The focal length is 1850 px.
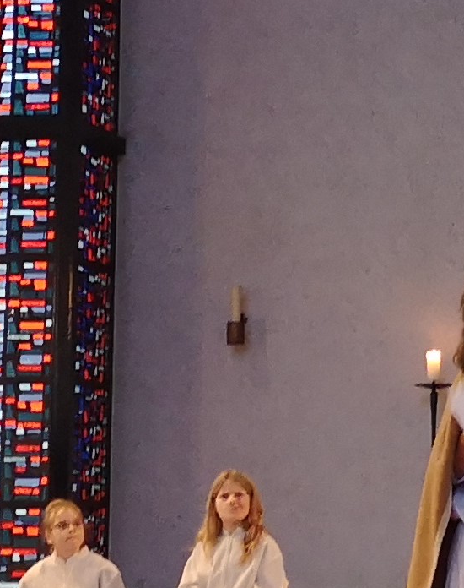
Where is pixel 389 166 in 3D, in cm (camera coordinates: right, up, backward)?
(85, 69, -1000)

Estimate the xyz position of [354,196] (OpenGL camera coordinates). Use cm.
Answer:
(67, 53, -1003)

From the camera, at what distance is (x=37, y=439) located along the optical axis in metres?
9.65

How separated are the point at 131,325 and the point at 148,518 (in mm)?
1043

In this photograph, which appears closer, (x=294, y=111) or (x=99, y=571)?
(x=99, y=571)

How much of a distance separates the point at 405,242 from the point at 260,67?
4.15 feet

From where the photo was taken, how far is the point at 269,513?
9.98 meters

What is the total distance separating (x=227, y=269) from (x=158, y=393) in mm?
770

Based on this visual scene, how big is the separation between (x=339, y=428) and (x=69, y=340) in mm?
1536

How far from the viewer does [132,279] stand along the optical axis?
10.2 m

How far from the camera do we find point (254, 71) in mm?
10173

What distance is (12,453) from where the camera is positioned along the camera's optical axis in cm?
966

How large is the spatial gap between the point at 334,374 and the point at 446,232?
0.97 meters

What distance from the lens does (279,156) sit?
10.1 m

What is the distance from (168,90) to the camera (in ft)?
33.6

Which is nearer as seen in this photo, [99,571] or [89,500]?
[99,571]

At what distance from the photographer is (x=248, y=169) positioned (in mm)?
10152

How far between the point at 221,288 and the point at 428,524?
5.37 metres

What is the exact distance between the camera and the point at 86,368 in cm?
989

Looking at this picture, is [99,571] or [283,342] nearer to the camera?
[99,571]

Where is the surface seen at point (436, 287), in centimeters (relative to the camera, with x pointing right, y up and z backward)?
(110, 3, -992)
